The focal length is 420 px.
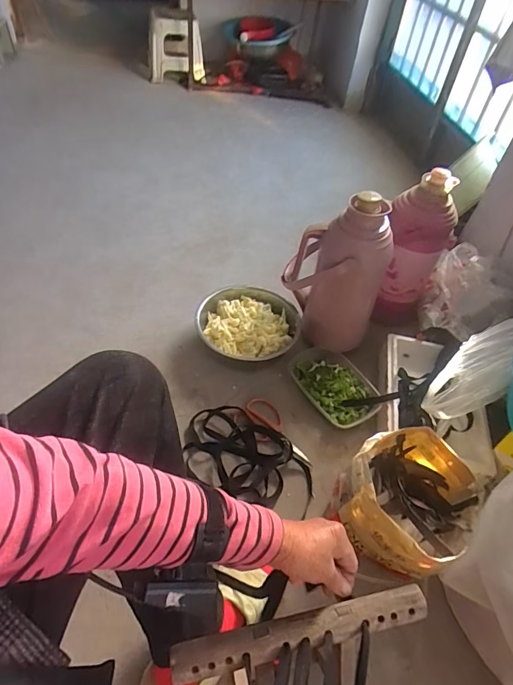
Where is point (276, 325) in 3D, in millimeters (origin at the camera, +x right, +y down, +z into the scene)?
(47, -41, 985)

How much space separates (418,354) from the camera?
98.0 centimetres

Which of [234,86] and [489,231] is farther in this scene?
[234,86]

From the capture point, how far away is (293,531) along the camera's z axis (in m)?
0.435

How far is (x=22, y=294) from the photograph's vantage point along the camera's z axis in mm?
1123

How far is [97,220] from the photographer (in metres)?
1.382

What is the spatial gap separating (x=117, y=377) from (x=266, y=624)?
0.996ft

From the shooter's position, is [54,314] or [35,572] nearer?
[35,572]

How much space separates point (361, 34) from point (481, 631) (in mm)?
2046

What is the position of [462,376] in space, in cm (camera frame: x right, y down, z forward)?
(38.2, 6.2, 77.2)

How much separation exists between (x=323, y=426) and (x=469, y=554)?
0.343 metres

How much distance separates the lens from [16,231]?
50.36 inches

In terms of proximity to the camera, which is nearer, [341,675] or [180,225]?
[341,675]

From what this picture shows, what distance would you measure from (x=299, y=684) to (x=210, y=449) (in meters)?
0.466

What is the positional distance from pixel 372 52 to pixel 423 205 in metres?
1.312

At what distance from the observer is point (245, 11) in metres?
2.031

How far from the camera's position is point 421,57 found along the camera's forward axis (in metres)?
1.617

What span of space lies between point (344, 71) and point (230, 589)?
2072 millimetres

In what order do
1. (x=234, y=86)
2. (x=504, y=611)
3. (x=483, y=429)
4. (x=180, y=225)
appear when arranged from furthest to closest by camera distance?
(x=234, y=86), (x=180, y=225), (x=483, y=429), (x=504, y=611)

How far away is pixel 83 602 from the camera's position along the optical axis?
643mm

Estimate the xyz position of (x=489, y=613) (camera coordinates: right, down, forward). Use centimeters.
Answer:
(33.8, 39.3, 60.5)

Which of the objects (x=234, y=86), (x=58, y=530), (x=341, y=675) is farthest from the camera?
(x=234, y=86)

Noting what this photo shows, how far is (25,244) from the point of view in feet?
4.122
